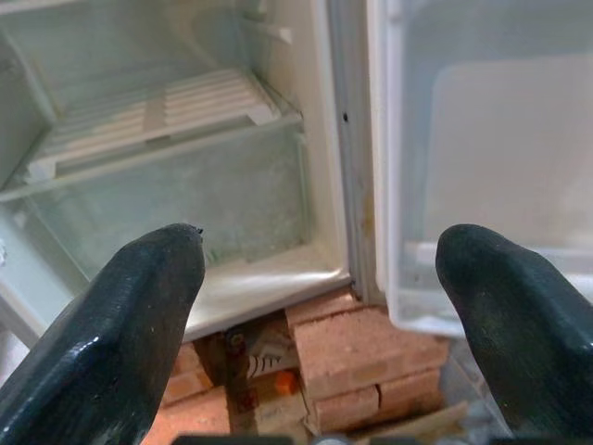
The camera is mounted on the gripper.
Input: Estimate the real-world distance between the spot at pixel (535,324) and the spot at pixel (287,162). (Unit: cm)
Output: 48.6 cm
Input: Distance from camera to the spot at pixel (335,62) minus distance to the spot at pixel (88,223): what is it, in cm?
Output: -12.4 cm
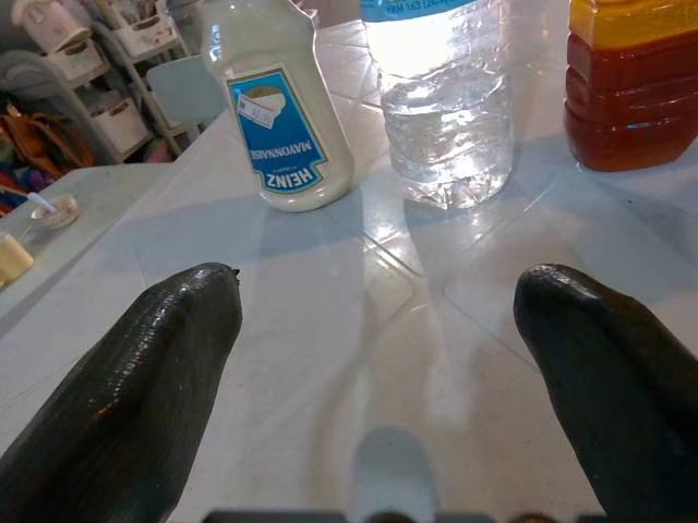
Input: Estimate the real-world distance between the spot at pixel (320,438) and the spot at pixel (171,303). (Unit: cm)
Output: 10.0 cm
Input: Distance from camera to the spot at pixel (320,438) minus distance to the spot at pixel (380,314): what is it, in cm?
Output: -3.5 cm
